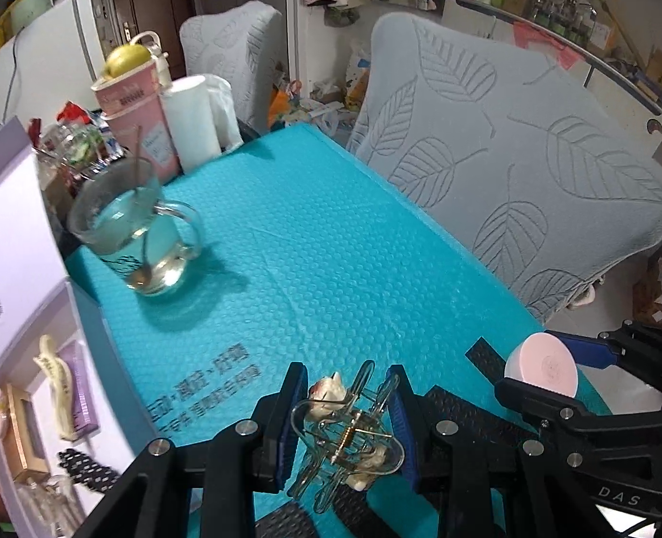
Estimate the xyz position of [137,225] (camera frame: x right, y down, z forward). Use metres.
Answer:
(-0.144, -0.035, 0.184)

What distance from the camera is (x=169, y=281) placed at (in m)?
0.247

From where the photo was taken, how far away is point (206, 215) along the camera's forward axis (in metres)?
0.301

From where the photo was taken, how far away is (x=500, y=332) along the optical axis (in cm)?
22.6

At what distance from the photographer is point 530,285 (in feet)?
0.901

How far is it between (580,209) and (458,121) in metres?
0.182

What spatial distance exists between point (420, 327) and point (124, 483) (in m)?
0.227

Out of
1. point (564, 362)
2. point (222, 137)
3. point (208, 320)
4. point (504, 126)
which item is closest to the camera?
point (564, 362)

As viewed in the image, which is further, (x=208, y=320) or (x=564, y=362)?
(x=208, y=320)

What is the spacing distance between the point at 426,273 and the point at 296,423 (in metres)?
0.205

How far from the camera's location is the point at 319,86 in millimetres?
1787

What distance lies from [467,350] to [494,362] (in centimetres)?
2.8

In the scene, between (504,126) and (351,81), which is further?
(351,81)

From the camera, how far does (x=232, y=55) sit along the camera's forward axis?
462 mm

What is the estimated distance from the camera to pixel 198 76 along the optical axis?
27.9 centimetres

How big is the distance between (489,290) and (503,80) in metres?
0.259

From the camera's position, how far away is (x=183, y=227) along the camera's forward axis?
294 mm

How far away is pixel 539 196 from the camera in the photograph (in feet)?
0.830

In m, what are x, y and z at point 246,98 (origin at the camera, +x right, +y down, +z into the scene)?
(-0.154, -0.309, 0.451)

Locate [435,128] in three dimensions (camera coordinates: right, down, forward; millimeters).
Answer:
(133, -186, 336)

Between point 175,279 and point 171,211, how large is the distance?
3.27 inches

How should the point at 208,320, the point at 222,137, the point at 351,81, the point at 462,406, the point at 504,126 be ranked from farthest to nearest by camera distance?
the point at 351,81 → the point at 222,137 → the point at 504,126 → the point at 208,320 → the point at 462,406

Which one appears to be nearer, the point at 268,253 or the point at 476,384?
the point at 476,384
